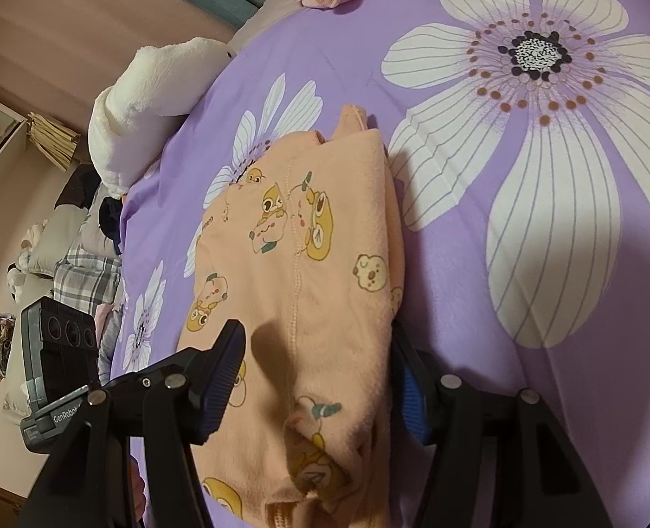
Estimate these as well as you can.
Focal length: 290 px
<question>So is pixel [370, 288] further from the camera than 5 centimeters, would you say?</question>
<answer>yes</answer>
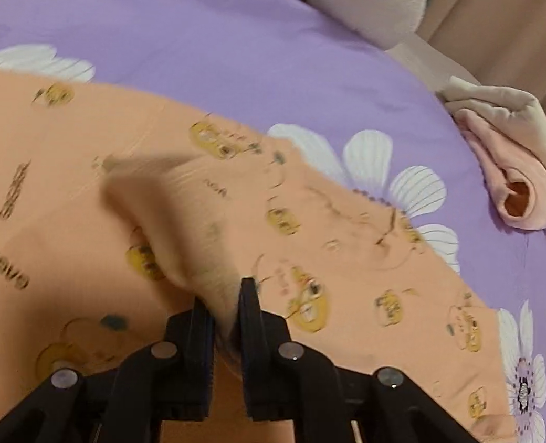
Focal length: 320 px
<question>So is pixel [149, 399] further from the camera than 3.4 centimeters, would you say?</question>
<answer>yes</answer>
